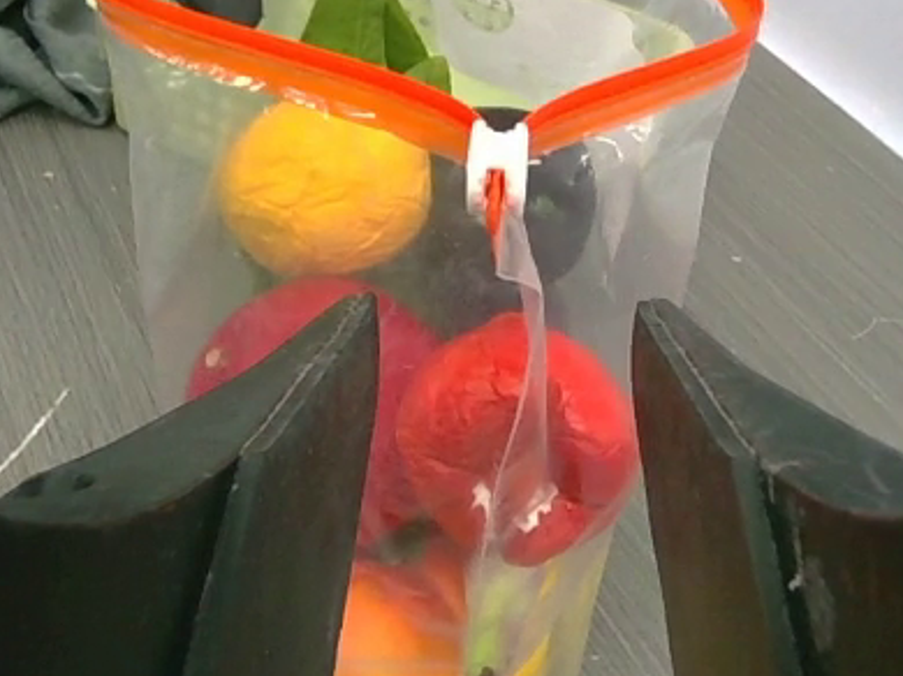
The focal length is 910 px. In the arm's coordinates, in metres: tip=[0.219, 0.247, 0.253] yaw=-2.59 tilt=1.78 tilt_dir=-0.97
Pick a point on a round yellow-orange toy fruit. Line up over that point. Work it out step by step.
Round yellow-orange toy fruit: at (339, 167)
Spot straight below the gripper: below the image
Gap right in the image ≈ -0.032 m
Gap up in the image ≈ 0.045 m
Image right, in the arm's axes = (cos(yaw), sin(yaw)) = (cos(-2.59), sin(-2.59)) = (-0.852, -0.524)
Image up, in the arm's axes = (-sin(yaw), cos(yaw)) = (0.524, -0.852)
Move = gap right × image right + gap up × image up = -0.032 × (-0.852, -0.524) + 0.045 × (0.524, -0.852) = (0.051, -0.022) m
Target = tip + move = (0.219, 0.247) + (0.051, -0.022) = (0.270, 0.225) m
Distance to move = √(0.051² + (-0.022)²) = 0.056 m
Lined up before moving (within 0.02 m)? 0.056 ≥ 0.02, so no
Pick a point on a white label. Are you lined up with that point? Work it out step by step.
White label: at (531, 35)
Spot straight below the gripper: below the image
Gap right in the image ≈ 0.013 m
Gap up in the image ≈ 0.149 m
Image right, in the arm's axes = (cos(yaw), sin(yaw)) = (cos(-2.59), sin(-2.59)) = (-0.852, -0.524)
Image up, in the arm's axes = (-sin(yaw), cos(yaw)) = (0.524, -0.852)
Move = gap right × image right + gap up × image up = 0.013 × (-0.852, -0.524) + 0.149 × (0.524, -0.852) = (0.067, -0.134) m
Target = tip + move = (0.219, 0.247) + (0.067, -0.134) = (0.286, 0.113) m
Distance to move = √(0.067² + (-0.134)²) = 0.150 m
Lined up (within 0.02 m)? 0.150 ≥ 0.02, so no
